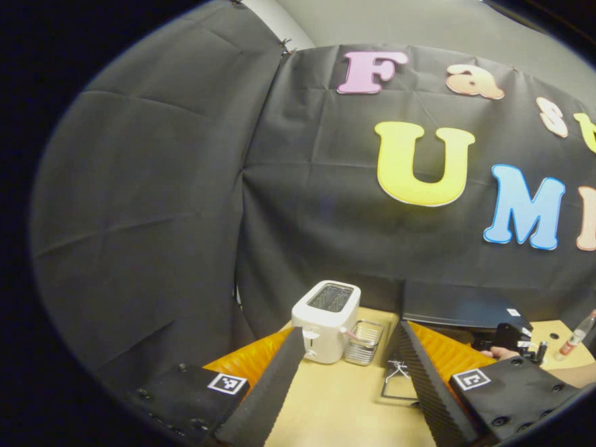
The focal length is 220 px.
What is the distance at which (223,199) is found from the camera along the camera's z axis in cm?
69.9

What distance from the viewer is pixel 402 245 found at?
0.641 metres

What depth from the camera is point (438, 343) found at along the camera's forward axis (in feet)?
0.272

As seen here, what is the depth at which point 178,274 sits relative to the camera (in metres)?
0.563

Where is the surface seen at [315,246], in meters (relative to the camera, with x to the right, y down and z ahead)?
(0.064, 0.096, 0.777)

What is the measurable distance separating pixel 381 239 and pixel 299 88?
81.2 centimetres

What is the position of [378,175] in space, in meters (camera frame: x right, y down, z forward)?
(0.260, -0.185, 0.662)

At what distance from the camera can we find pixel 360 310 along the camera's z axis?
711 mm

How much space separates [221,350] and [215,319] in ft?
0.559

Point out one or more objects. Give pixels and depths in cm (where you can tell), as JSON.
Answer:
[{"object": "oven", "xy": [459, 307], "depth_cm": 35.5}, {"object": "small wire basket", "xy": [364, 341]}, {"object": "bottle", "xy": [578, 331]}, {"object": "white toaster", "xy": [326, 317], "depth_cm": 41.7}]

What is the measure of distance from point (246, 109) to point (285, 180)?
0.365m

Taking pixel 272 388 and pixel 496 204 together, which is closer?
pixel 272 388

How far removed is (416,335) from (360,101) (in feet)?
2.836

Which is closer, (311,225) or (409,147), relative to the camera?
(409,147)

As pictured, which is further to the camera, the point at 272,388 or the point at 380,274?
the point at 380,274

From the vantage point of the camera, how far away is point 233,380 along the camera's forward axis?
0.066 meters

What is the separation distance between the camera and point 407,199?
0.617 m

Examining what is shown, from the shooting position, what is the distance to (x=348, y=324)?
0.427m
